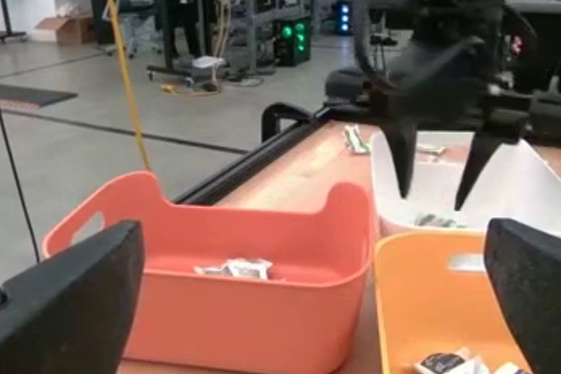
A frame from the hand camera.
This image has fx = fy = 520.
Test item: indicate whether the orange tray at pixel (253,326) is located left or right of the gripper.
left
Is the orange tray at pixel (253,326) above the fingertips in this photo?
no
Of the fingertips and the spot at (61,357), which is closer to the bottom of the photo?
the spot at (61,357)
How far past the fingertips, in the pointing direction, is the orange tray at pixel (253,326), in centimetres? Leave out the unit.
13.7
